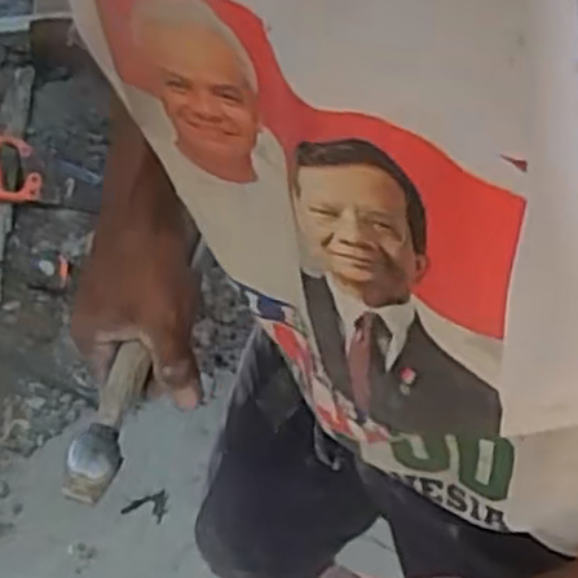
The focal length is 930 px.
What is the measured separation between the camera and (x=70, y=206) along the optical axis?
1.740m

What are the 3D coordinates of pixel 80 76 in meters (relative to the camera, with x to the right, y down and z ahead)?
(-0.451, -0.455, 1.999)

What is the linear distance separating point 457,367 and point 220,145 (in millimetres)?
119

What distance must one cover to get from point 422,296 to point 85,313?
32.6 centimetres

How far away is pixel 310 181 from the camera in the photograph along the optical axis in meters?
0.281

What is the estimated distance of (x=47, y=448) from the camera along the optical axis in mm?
1553

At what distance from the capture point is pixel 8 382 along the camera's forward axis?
1607 millimetres

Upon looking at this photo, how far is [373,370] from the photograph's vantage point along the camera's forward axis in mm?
341

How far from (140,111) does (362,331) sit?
13.1cm

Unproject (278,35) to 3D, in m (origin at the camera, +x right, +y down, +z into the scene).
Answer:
(-0.003, -0.068, 0.256)

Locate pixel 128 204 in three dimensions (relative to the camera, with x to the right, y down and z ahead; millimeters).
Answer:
(-100, -52, 576)

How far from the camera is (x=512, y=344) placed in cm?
26.7

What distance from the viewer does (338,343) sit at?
350 mm

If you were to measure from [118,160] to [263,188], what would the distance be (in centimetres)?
25.6

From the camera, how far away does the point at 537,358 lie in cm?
26.1

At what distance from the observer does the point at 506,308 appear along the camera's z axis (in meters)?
0.261
